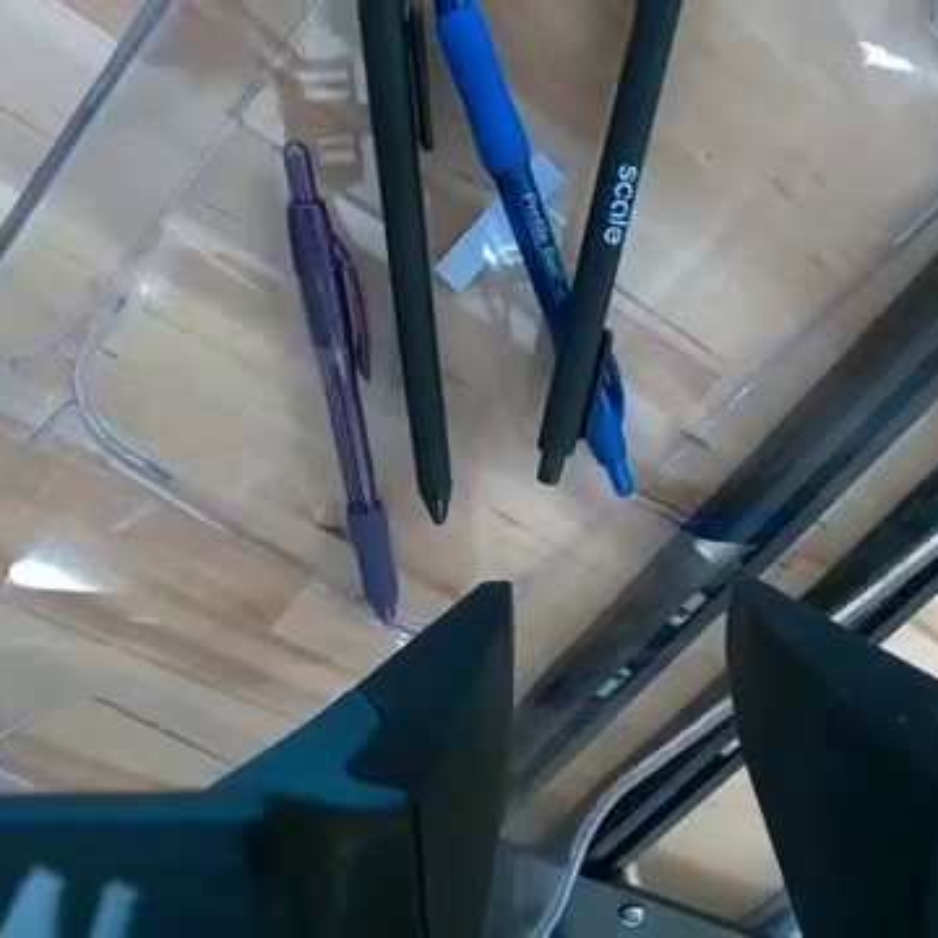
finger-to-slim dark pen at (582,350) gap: 5 in.
